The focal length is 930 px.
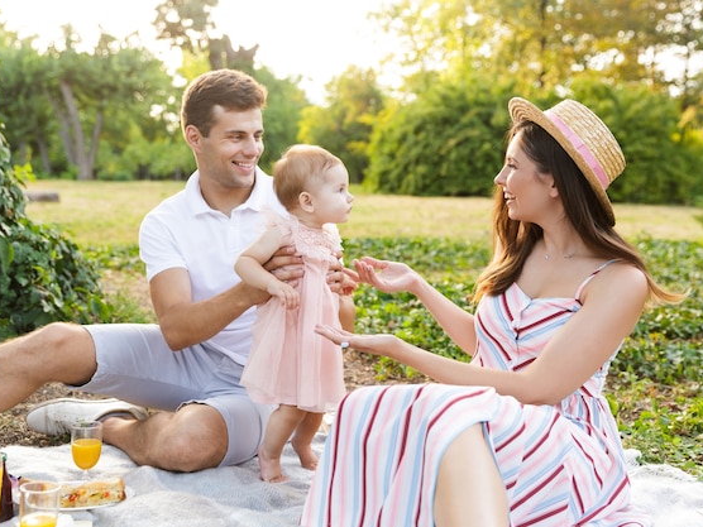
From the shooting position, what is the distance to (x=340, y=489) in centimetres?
246

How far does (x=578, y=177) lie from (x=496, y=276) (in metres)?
0.42

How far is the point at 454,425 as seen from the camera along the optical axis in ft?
7.35

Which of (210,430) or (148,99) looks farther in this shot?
(148,99)

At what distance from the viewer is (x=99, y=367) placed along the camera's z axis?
3536 mm

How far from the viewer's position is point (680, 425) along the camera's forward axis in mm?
4410

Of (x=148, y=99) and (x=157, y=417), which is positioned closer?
(x=157, y=417)

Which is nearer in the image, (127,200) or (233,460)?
(233,460)

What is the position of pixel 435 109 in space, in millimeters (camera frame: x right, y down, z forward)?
(2087, -3830, 23005)

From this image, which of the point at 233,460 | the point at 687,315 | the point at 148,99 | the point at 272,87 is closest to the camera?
the point at 233,460

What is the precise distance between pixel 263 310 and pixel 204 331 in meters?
0.25

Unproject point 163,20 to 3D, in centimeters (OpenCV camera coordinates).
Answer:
(-637, -824, 3136)

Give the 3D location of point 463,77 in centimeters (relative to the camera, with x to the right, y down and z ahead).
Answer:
(291, -484, 2412)

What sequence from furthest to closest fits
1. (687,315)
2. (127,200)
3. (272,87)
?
(272,87) → (127,200) → (687,315)

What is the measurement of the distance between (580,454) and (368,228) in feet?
36.2

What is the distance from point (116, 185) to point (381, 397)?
2523 centimetres

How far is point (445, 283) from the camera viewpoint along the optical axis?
7817 mm

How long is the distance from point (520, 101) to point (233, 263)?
1355 millimetres

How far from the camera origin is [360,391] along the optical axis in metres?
2.47

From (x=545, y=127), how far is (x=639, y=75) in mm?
26352

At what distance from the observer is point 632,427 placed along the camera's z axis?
436 centimetres

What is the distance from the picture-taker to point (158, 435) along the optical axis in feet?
11.5

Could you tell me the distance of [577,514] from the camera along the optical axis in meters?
2.53
